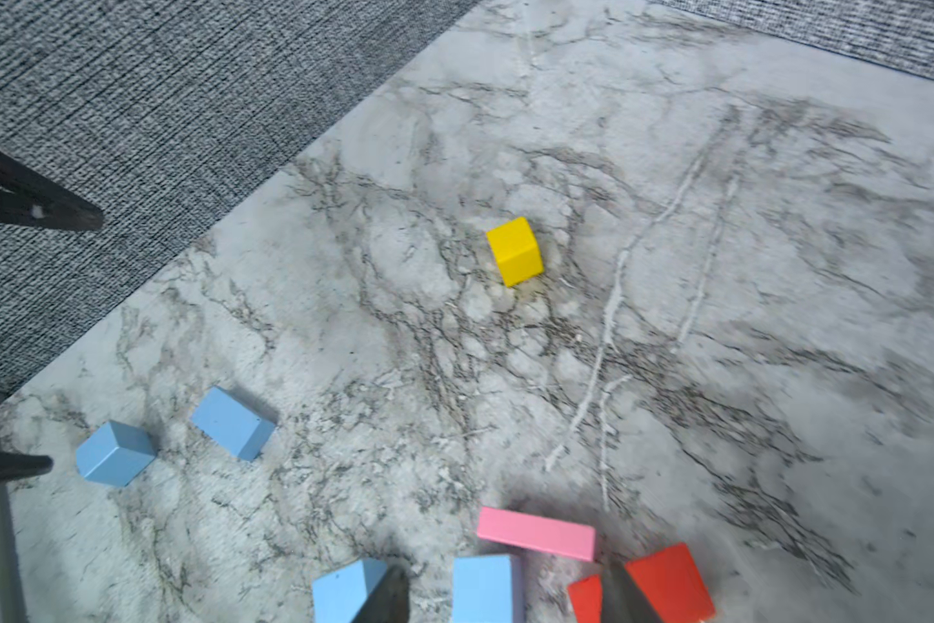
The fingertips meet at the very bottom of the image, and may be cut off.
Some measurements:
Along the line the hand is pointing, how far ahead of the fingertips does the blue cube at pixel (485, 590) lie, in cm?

7.9 cm

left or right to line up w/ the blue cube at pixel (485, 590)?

left

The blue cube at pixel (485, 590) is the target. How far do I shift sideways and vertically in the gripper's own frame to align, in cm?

left by 1.1 cm and down by 11.0 cm

